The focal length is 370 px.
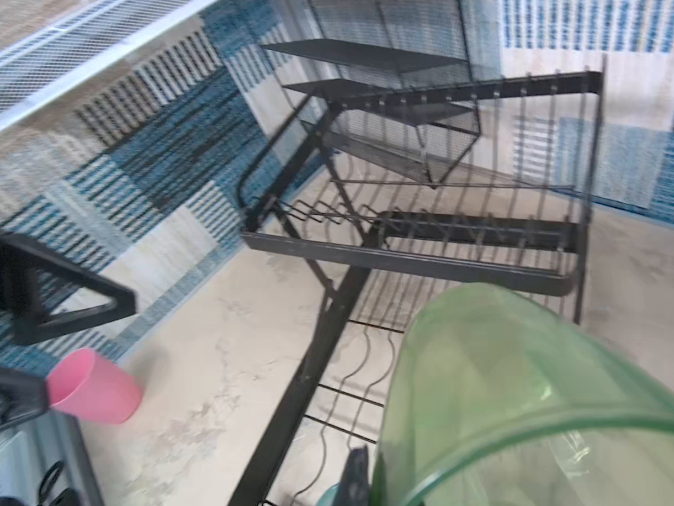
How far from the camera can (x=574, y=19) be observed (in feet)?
1.324

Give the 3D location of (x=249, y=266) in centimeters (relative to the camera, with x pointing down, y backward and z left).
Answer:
(2.5, -71.4, 15.8)

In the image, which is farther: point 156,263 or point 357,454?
point 156,263

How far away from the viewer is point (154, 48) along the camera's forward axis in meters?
0.640

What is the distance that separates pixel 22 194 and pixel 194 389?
36.8cm

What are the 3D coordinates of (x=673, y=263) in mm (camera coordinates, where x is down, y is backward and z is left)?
(12, -403, -402)

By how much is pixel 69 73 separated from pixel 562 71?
0.651m

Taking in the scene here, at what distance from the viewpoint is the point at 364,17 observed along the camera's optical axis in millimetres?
636

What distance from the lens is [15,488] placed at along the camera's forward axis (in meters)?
0.600

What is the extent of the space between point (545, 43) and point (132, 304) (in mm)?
516

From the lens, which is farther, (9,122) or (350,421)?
(9,122)

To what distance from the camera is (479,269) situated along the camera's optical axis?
219 mm

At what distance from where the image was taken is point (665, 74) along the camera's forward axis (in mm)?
369

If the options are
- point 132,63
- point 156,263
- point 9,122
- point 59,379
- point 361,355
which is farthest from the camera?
point 156,263

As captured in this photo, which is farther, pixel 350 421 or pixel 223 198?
pixel 223 198

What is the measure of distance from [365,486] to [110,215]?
72.5 cm

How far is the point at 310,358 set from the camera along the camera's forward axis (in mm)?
448

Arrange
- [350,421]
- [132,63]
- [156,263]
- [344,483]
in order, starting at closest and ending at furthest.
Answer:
1. [344,483]
2. [350,421]
3. [132,63]
4. [156,263]

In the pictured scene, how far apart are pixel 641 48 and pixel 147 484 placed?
0.770 metres

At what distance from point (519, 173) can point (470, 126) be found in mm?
115

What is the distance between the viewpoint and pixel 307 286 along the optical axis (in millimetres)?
622

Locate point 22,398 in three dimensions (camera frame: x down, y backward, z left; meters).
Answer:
(0.056, -0.166, 0.127)

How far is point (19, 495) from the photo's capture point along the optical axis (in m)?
0.588
